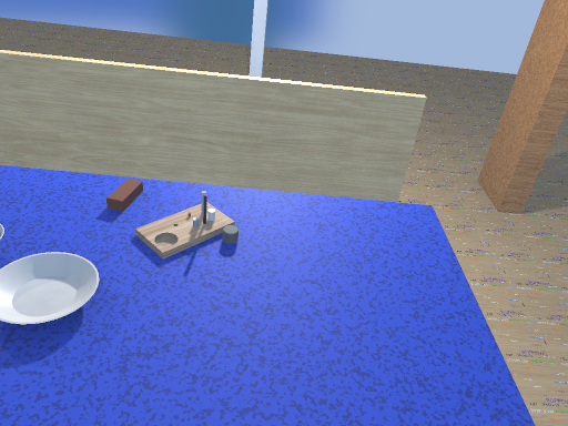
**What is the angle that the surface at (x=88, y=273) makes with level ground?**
36°

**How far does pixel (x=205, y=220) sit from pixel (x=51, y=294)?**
262 mm

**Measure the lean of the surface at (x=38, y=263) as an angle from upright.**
54°

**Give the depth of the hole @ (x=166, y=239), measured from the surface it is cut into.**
9 mm

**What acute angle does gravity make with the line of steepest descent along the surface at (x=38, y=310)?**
89°

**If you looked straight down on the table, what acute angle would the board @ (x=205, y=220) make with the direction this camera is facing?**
41°

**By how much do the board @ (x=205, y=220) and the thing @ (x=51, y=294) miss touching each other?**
99 mm

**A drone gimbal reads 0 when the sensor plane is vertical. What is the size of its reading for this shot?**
33°

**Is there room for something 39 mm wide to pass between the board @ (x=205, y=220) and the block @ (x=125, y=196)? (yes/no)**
yes

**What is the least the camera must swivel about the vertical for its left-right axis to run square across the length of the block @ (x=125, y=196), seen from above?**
9°

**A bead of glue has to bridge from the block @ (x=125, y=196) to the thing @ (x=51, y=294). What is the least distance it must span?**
153 mm

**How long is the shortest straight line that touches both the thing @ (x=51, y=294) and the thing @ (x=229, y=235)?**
205 mm

